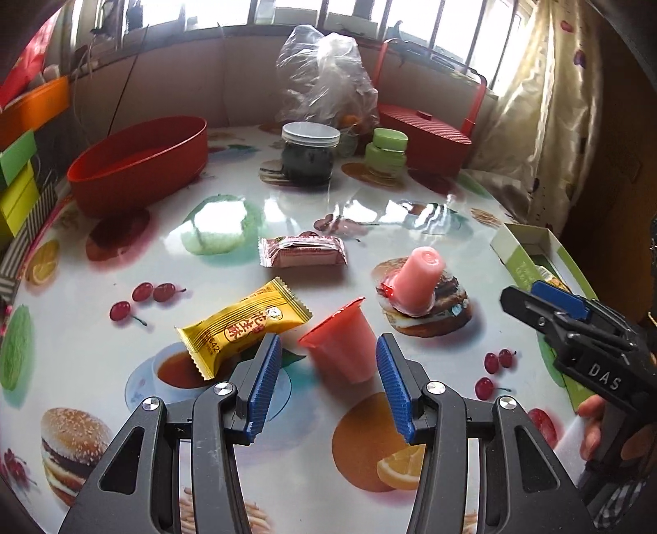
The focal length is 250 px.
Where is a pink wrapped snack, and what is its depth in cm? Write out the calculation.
Location: (302, 252)
Opposite edges: (301, 234), (303, 266)
Span in pixels = sqrt((303 - 301)**2 + (266 - 234)**2) = 32 px
Real span ~ 2.5 cm
Distance from the camera = focal length * real span / span in pixels = 250 * 2.5 / 32 = 19.5 cm
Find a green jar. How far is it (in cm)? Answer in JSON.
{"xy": [388, 150], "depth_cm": 30.5}
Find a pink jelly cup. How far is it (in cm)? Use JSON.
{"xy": [341, 345], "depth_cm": 13.2}
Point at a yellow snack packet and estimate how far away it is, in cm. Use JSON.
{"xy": [246, 325], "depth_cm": 14.0}
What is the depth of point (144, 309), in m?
0.150
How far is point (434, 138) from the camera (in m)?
0.339
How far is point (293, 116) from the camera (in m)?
0.310
